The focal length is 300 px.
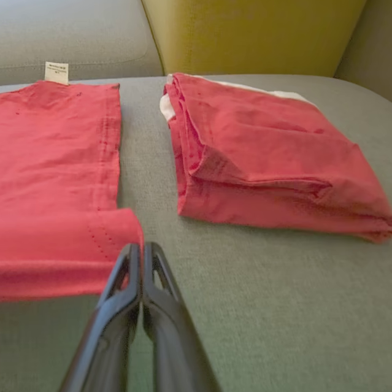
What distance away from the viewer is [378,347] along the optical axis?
0.614ft

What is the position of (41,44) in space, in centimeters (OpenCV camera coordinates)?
(-28.4, -28.4, 54.3)

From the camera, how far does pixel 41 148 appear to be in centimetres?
23.6

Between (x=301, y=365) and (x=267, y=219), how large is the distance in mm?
91

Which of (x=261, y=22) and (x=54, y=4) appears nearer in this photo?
(x=261, y=22)

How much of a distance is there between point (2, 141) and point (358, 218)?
28.4 cm

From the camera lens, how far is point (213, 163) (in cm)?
20.3

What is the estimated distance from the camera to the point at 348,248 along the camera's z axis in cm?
23.2

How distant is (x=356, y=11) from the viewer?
0.554 meters

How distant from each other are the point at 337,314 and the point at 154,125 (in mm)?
220

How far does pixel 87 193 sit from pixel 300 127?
17.9cm

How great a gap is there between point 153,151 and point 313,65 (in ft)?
1.467

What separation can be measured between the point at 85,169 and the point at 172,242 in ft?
0.283

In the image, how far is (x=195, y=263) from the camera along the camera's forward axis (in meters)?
0.201

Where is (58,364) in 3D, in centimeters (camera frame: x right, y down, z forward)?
(-7.4, 9.2, 14.6)

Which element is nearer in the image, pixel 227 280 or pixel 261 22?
pixel 227 280

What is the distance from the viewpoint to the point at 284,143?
23.2cm

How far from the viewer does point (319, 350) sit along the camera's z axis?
17.9cm

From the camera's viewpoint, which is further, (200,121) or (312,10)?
(312,10)

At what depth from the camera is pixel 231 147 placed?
0.719ft

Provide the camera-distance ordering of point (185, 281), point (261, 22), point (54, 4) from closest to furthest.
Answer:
point (185, 281) < point (261, 22) < point (54, 4)

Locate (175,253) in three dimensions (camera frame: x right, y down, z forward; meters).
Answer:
(-0.014, 0.039, 0.204)

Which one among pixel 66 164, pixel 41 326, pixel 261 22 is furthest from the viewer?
pixel 261 22
